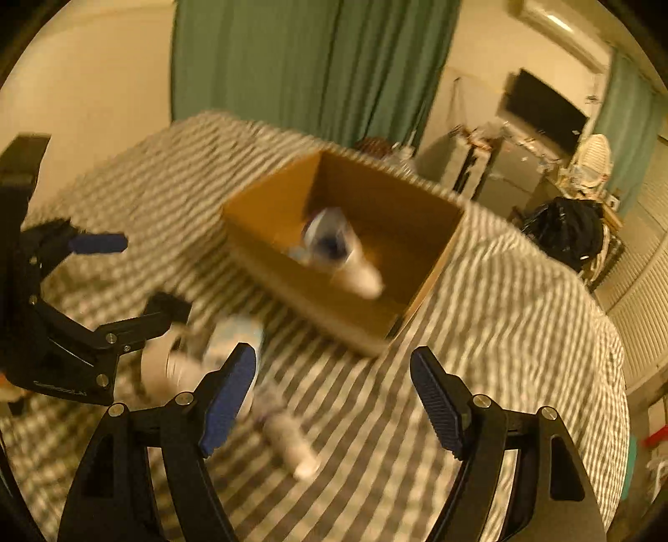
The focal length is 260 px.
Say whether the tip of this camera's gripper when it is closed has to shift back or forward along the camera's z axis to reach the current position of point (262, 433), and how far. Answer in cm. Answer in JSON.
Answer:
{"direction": "forward", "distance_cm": 4.4}

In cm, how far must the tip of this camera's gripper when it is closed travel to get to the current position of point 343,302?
7.8

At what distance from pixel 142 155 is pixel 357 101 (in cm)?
206.7

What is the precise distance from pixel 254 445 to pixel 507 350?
0.907 feet

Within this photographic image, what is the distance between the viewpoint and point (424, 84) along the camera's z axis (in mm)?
1544

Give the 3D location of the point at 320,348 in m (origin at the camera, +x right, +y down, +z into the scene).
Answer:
(-0.013, 0.073, 0.264)

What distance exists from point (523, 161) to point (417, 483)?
1.948 metres

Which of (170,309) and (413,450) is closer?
(413,450)

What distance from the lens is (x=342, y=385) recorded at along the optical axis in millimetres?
231

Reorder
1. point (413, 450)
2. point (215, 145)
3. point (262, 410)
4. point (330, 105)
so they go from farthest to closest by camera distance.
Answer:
point (330, 105)
point (215, 145)
point (262, 410)
point (413, 450)

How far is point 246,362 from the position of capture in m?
0.099

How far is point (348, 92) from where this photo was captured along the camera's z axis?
5.788 ft

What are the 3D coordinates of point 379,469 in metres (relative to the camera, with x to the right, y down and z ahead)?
(0.033, 0.136, 0.145)

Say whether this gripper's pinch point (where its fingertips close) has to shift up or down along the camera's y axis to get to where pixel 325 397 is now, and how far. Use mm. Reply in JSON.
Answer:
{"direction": "down", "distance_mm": 73}

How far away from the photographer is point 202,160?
37.3cm

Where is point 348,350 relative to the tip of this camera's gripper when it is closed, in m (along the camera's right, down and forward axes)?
(0.016, 0.038, 0.135)

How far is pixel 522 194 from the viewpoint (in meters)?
1.408

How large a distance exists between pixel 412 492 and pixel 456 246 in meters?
0.326

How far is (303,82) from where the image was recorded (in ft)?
4.647

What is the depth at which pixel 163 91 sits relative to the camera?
21.54 inches

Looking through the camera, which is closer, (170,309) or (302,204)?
(170,309)

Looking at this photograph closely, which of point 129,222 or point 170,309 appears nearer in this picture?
point 170,309

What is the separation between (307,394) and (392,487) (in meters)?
0.118

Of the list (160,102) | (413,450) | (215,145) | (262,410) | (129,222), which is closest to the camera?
(413,450)

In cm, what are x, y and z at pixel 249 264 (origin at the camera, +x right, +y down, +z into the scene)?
(-9.2, -1.6, 27.3)

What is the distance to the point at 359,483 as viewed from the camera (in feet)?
0.441

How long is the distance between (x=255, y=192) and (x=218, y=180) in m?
0.159
